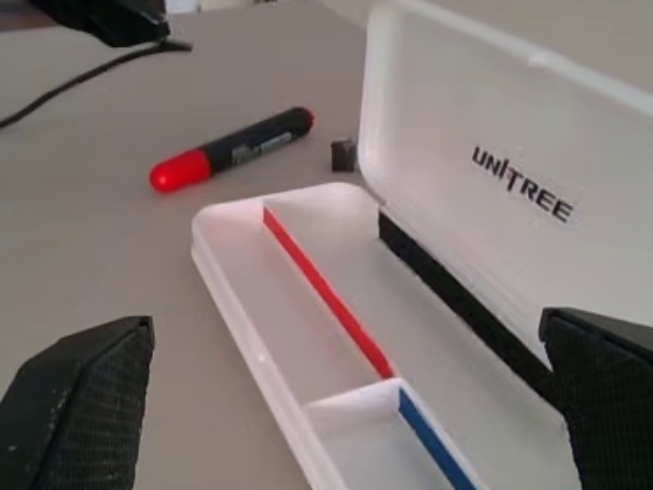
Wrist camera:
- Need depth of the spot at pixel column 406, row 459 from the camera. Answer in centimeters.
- 23.4 cm.
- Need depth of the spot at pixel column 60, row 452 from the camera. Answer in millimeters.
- 64 mm.
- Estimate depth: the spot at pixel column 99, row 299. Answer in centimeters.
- 30.8 cm.
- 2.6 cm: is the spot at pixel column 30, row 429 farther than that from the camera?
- Yep.
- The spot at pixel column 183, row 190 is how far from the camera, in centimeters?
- 39.6 cm.
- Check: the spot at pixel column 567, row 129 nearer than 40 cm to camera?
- Yep.
